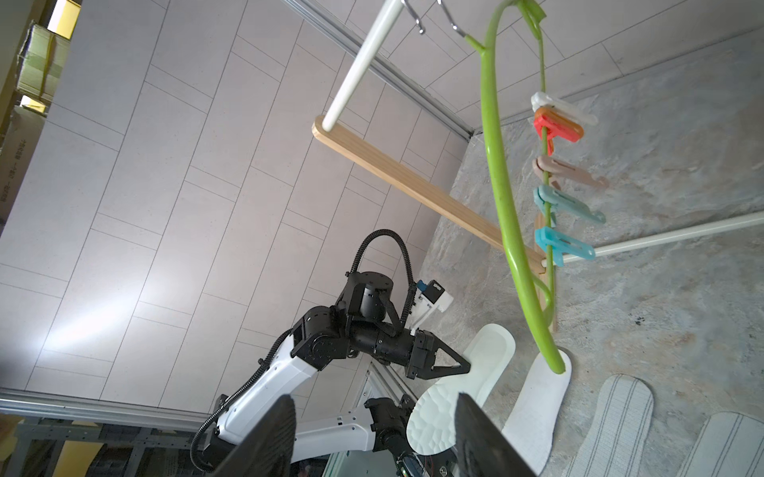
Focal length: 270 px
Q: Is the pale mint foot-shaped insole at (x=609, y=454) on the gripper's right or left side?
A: From the hand's current position, the pale mint foot-shaped insole at (x=609, y=454) is to the right.
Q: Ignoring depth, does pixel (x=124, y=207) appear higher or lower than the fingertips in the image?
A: In the image, pixel (x=124, y=207) appears higher than the fingertips.
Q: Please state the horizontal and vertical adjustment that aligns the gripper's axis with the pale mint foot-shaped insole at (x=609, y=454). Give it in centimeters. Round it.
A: The sideways and vertical offset from the gripper's axis to the pale mint foot-shaped insole at (x=609, y=454) is 31 centimeters right and 29 centimeters down.
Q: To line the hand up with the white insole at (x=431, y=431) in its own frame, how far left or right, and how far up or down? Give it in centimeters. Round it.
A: The in-plane displacement from the gripper axis to the white insole at (x=431, y=431) amounts to 10 centimeters right and 34 centimeters down.
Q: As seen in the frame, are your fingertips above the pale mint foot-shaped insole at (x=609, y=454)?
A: Yes.
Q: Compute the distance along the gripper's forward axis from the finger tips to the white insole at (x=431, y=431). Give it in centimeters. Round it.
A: Measured along the approach axis, the fingertips are short of the white insole at (x=431, y=431) by 20 centimeters.
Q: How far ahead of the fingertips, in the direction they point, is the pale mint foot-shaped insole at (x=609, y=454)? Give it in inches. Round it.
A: Moving straight along its axis, the tool tip reaches the level of the pale mint foot-shaped insole at (x=609, y=454) after 6 inches.
